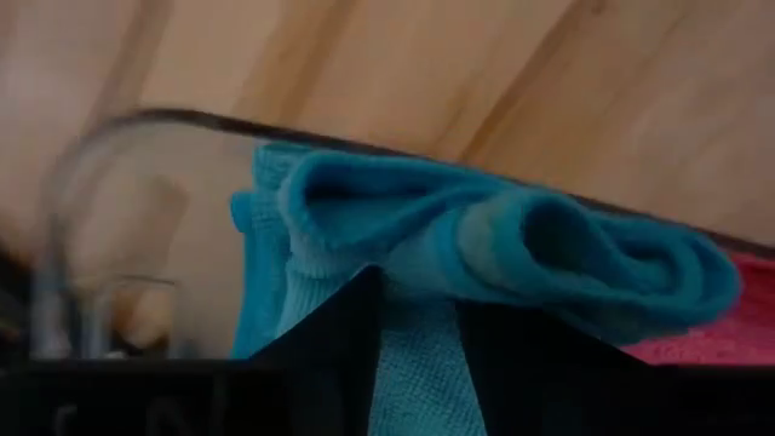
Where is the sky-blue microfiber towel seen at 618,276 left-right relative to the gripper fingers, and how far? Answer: For the sky-blue microfiber towel seen at 618,276: 4 cm to the right.
